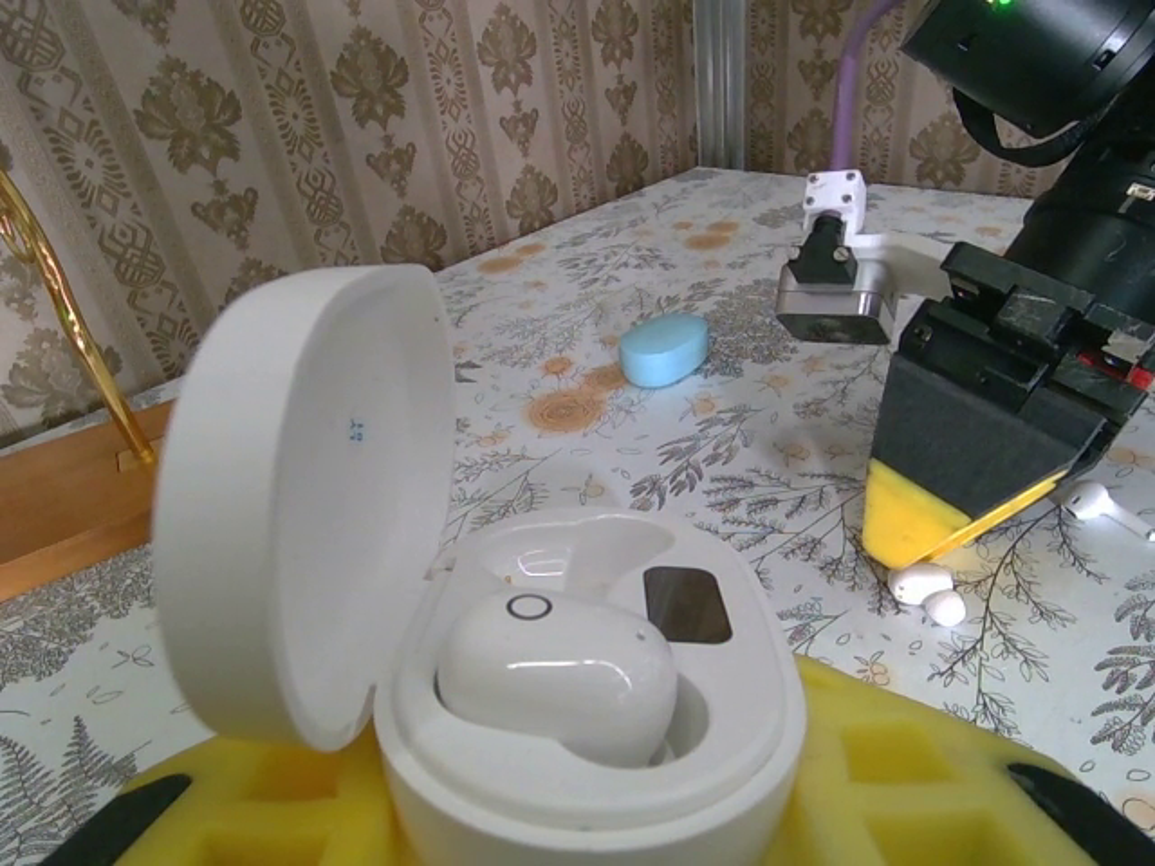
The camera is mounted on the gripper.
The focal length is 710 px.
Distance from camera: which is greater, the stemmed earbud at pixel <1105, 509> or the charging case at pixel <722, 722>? The stemmed earbud
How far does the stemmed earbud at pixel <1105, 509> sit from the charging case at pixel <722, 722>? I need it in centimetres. About 29.7 centimetres
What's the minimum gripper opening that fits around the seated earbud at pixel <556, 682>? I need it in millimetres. About 12 millimetres
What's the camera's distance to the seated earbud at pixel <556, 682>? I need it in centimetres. About 5.7 centimetres
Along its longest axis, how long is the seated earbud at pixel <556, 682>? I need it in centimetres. About 2.1 centimetres
